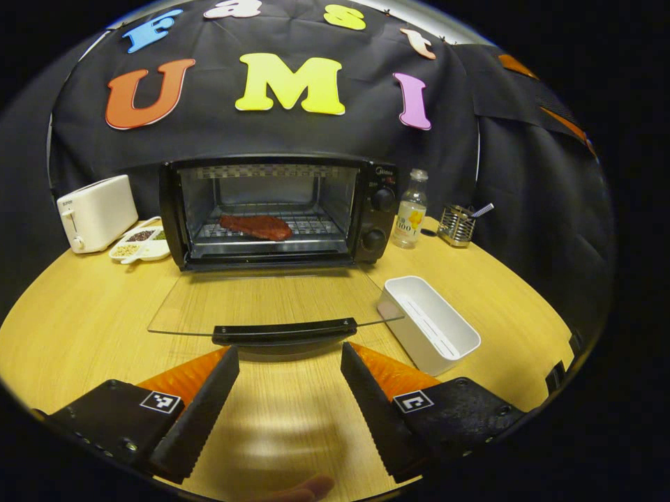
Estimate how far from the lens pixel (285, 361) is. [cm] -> approximately 20.1 cm
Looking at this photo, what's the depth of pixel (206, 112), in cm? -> approximately 41.2 cm
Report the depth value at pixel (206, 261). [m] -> approximately 0.286 m
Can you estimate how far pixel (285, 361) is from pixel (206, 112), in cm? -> approximately 65.8 cm
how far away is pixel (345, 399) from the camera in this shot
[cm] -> approximately 17.4 cm
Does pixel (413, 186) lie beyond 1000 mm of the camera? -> no
